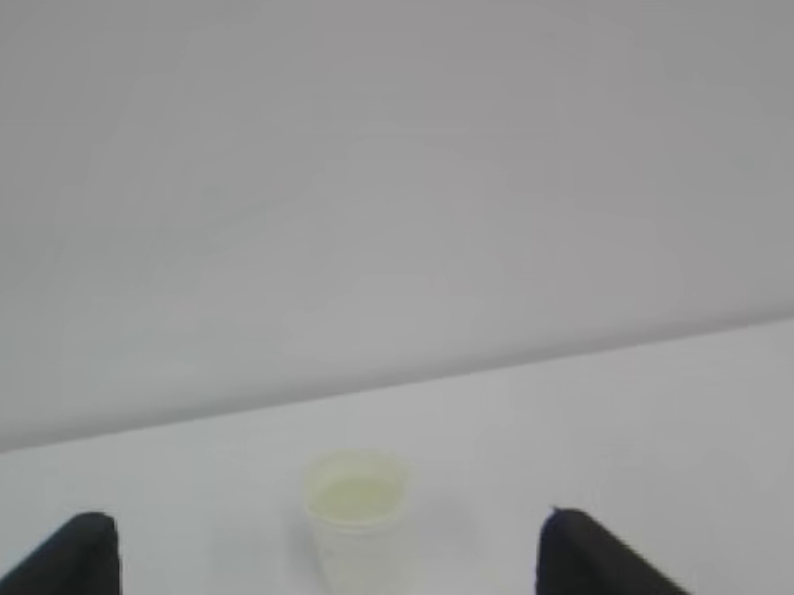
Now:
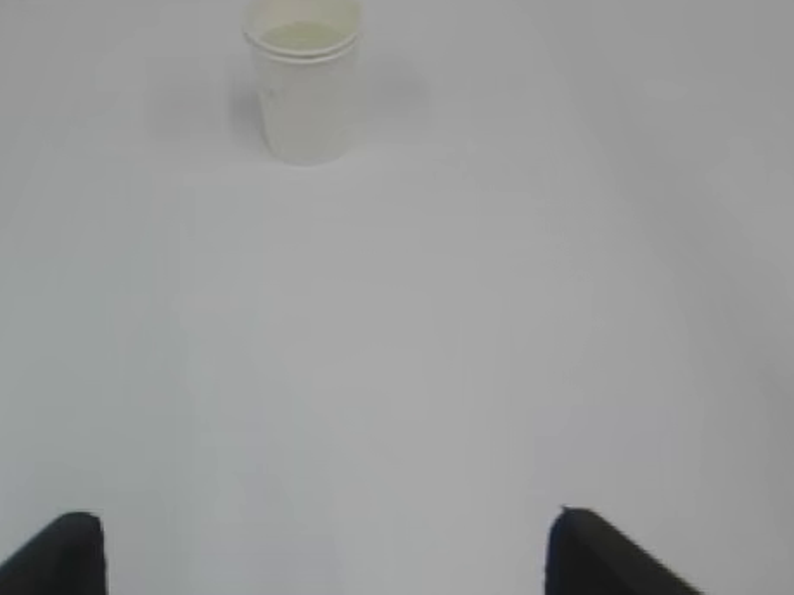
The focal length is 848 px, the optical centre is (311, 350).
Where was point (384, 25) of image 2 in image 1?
[431, 445]
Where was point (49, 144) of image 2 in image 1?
out of view
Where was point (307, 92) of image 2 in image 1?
[365, 553]
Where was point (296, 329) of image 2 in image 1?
out of view
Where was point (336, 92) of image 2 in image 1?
[394, 549]
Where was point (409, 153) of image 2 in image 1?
[472, 591]
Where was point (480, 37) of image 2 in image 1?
[525, 453]
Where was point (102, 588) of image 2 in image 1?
on the gripper
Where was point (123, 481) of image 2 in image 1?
out of view
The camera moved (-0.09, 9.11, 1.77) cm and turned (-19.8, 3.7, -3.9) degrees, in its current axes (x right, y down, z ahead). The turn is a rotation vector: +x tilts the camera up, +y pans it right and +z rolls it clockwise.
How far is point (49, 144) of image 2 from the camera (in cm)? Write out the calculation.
Match in image 1: out of view, so can't triangulate
Depth ≈ 56.1 cm
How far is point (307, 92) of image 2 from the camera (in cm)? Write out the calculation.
Match in image 1: (365, 553)
Lens distortion: small
Corrected for the turn = (365, 553) rotated by (19.8, -3.7, 3.9) degrees = (305, 257)
Shift in y = 257 − 92 = 165 px
Pixels from centre = 257 − 350 = -93 px
Depth = (focal length × move down − pixels from centre × move ahead) / shift = (848 × 9.11 − (-93) × 1.77) / 165 = (7725.28 − (-164.61)) / 165 = 7889.89 / 165 = 47.8 cm
